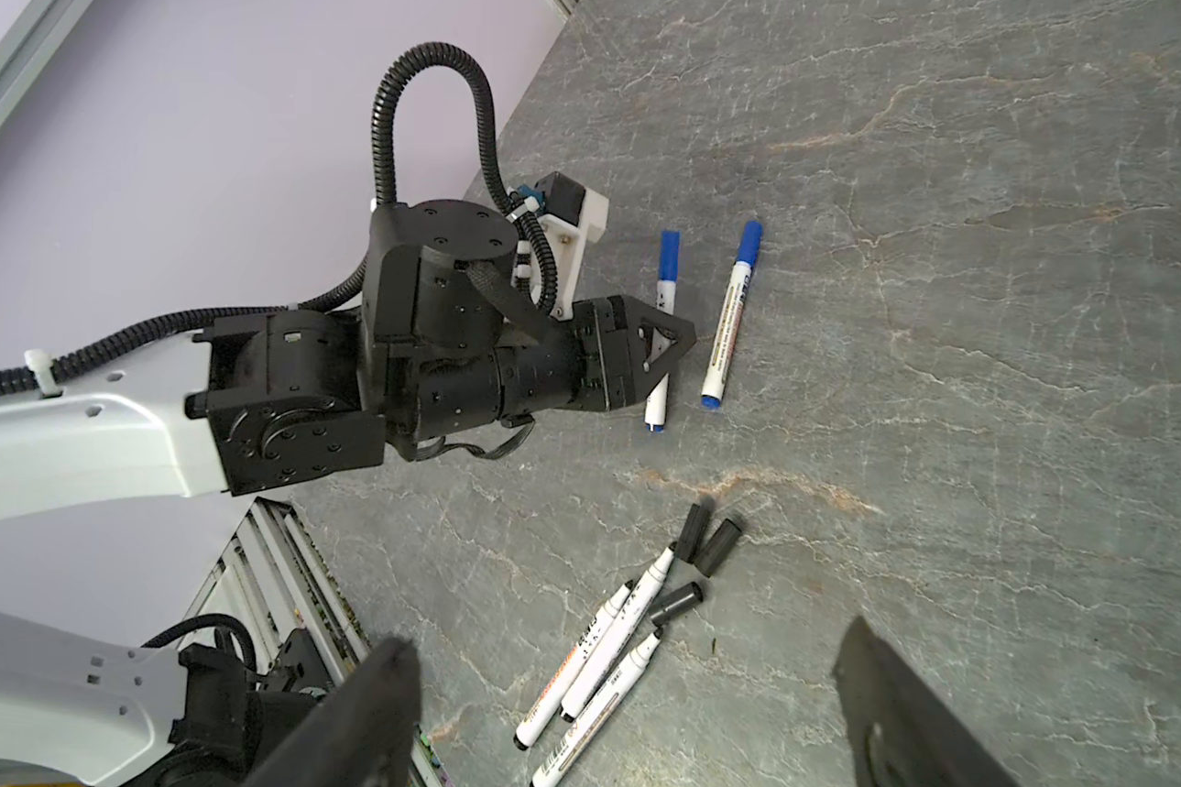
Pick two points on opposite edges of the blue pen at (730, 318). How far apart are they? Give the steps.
Real size ≈ 14.0 cm
Opposite edges: (708, 408), (755, 220)
Size in the image = √((755 − 708)² + (408 − 220)²) = 194 px
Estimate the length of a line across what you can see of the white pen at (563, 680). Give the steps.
Real size ≈ 12.6 cm
Opposite edges: (517, 747), (632, 581)
Size in the image = √((632 − 517)² + (747 − 581)²) = 202 px
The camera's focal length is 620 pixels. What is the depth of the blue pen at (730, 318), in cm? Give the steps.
Depth = focal length × real size / size in the image = 620 × 14.0 / 194 = 44.7 cm
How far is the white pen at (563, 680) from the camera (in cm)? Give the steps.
Depth = focal length × real size / size in the image = 620 × 12.6 / 202 = 38.7 cm
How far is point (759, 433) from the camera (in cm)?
40.9
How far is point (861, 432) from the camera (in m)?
0.37
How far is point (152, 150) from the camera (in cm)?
58.9
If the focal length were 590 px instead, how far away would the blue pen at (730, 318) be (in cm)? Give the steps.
Depth = focal length × real size / size in the image = 590 × 14.0 / 194 = 42.6 cm
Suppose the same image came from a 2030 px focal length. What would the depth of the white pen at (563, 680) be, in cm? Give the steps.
Depth = focal length × real size / size in the image = 2030 × 12.6 / 202 = 126.6 cm
